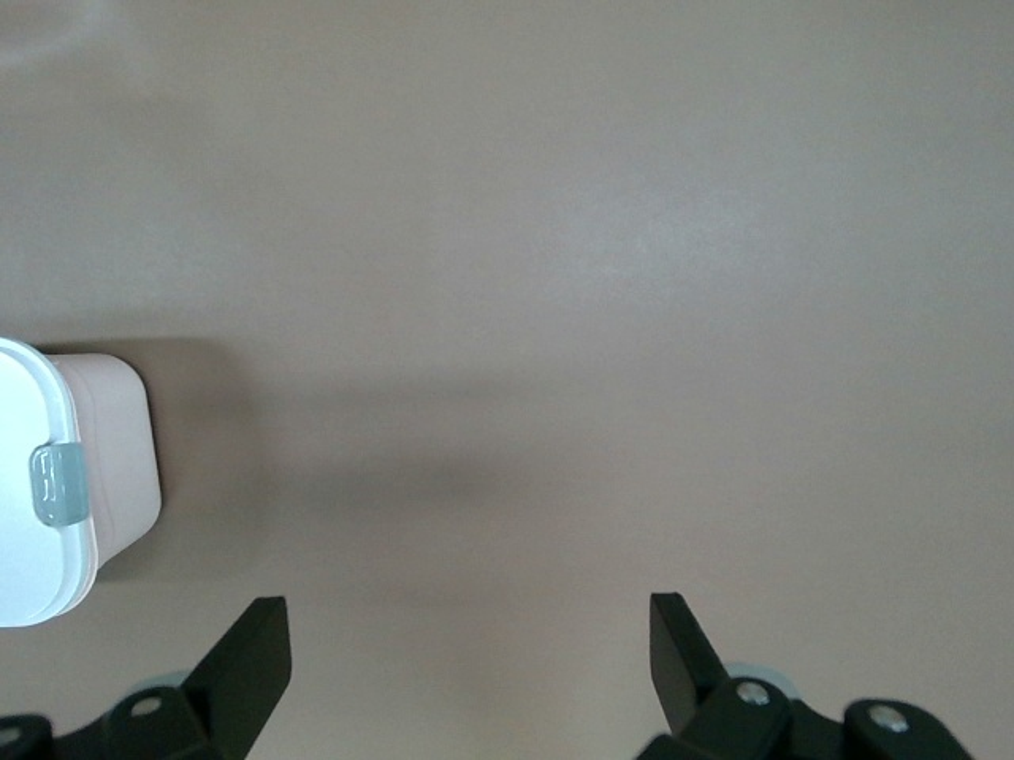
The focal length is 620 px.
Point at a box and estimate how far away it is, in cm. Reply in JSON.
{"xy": [54, 485], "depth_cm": 48.2}
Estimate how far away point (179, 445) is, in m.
0.64
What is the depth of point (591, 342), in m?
0.59
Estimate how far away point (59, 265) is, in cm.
62.1
